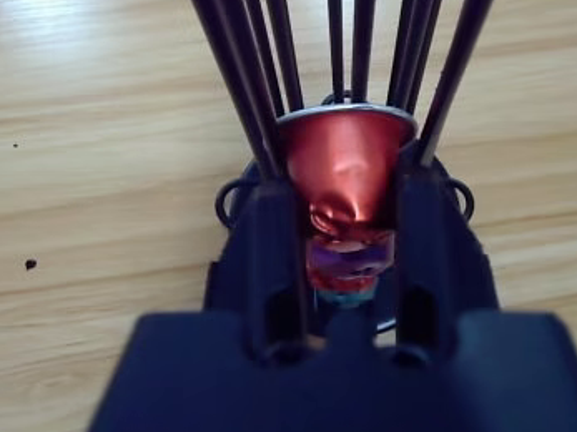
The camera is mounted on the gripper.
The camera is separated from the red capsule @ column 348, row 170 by 98 mm.
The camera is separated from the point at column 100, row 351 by 231 mm.
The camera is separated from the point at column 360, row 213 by 97 mm.
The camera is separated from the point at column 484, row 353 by 53 mm.
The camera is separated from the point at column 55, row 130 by 266 mm.
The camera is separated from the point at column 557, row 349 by 53 mm.
